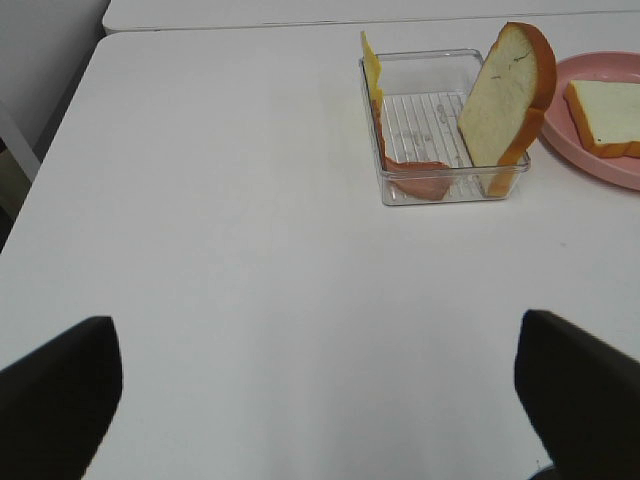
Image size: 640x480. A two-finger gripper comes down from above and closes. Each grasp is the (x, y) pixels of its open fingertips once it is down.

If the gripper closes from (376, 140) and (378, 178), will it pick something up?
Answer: No

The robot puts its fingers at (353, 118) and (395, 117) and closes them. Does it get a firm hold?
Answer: Yes

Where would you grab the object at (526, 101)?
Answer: [[350, 161], [405, 157]]

